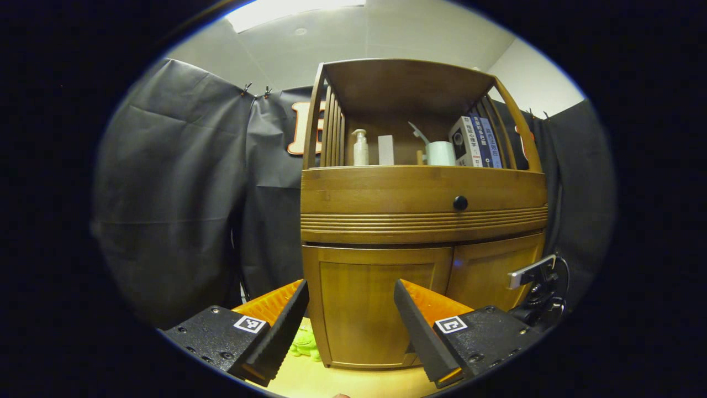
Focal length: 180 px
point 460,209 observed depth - 24 cm
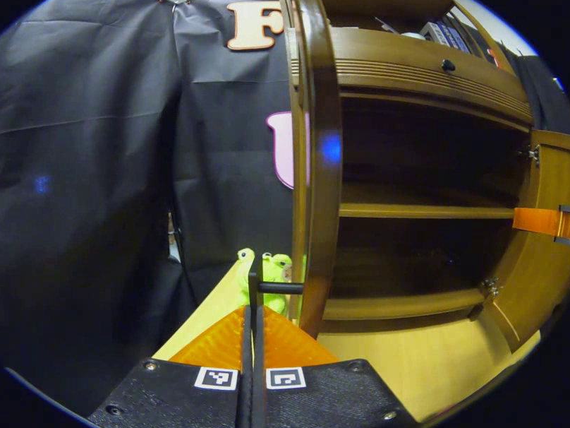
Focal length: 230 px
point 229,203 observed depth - 63 cm
